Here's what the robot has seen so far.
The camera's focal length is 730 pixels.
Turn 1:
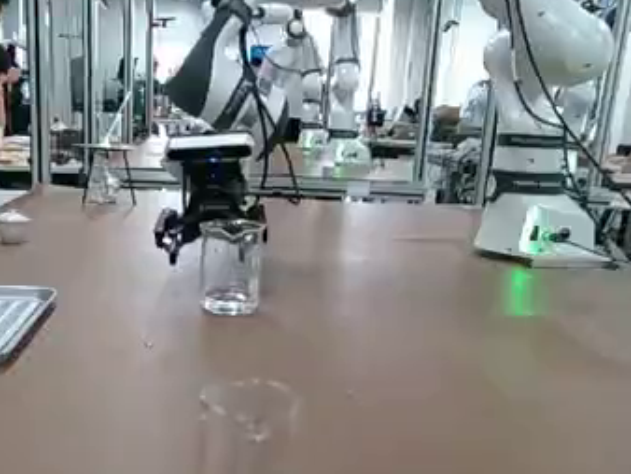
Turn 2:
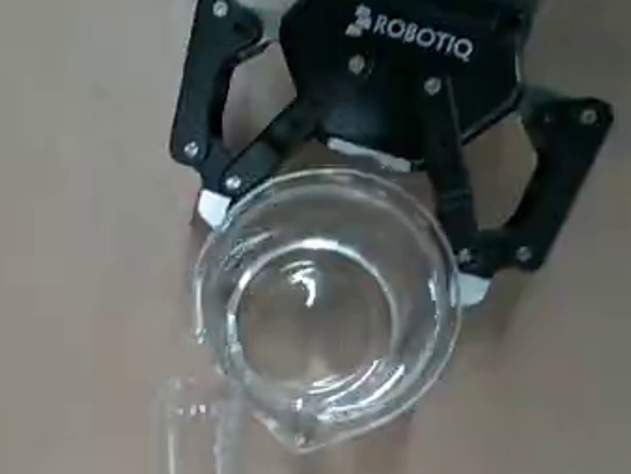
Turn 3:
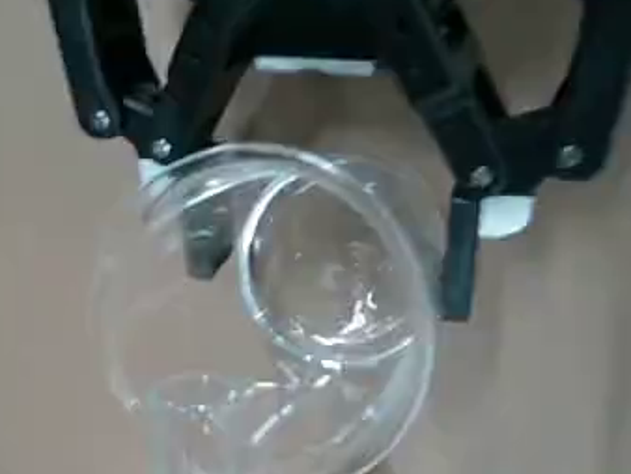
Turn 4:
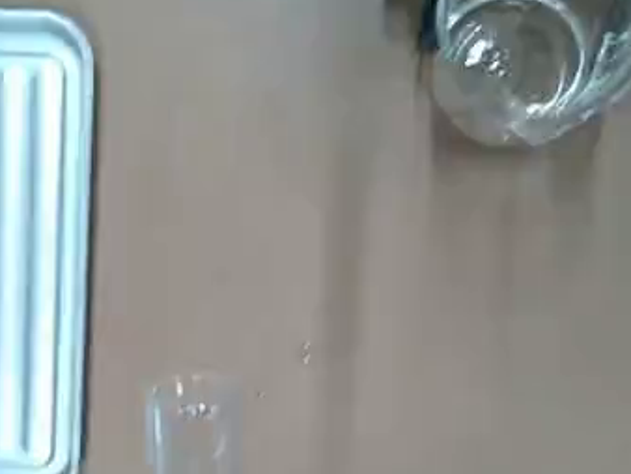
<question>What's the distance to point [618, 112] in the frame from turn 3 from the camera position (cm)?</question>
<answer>16.1 centimetres</answer>
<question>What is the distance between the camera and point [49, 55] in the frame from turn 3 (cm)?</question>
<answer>26.1 centimetres</answer>
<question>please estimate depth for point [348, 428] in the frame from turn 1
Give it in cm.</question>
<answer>54.1 centimetres</answer>
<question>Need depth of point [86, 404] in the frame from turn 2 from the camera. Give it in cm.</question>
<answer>29.0 centimetres</answer>
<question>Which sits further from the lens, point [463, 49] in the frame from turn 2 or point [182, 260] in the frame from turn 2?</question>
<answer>Point [182, 260] in the frame from turn 2</answer>
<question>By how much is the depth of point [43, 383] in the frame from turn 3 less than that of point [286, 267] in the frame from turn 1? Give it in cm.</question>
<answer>80.3 centimetres</answer>
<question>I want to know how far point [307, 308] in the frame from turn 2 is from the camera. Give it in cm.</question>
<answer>30.1 centimetres</answer>
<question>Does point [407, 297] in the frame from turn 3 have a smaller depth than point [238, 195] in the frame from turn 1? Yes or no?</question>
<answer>Yes</answer>
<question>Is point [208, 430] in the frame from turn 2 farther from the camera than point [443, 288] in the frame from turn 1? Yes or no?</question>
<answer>No</answer>
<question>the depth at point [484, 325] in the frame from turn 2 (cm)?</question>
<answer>31.3 centimetres</answer>
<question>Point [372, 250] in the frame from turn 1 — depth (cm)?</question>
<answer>126.3 centimetres</answer>
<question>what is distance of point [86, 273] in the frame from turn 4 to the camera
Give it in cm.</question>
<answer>37.1 centimetres</answer>
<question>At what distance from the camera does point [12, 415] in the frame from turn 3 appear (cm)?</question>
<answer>28.1 centimetres</answer>
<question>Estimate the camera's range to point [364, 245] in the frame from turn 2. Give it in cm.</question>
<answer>21.9 centimetres</answer>
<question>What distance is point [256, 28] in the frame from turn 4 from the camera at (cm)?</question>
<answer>37.0 centimetres</answer>
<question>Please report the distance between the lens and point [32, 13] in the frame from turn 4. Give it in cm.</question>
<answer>36.2 centimetres</answer>
